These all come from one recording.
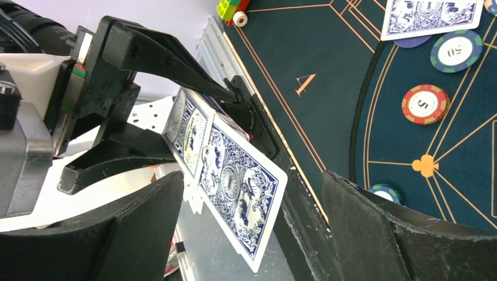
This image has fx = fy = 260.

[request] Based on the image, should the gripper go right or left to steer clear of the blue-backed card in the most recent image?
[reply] left
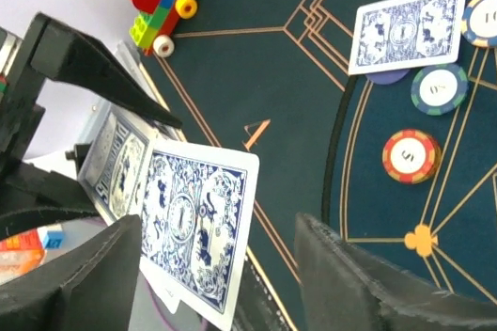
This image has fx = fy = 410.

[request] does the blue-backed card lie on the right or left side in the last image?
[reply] left
